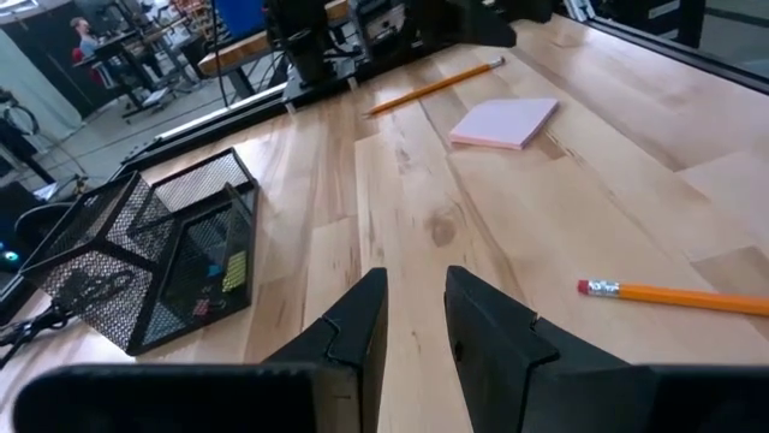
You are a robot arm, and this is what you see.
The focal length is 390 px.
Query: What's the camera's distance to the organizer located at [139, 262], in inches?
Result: Roughly 11.6 inches.
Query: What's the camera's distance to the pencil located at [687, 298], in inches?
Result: Roughly 7.5 inches.
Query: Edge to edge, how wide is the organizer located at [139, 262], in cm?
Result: 17.7 centimetres wide.
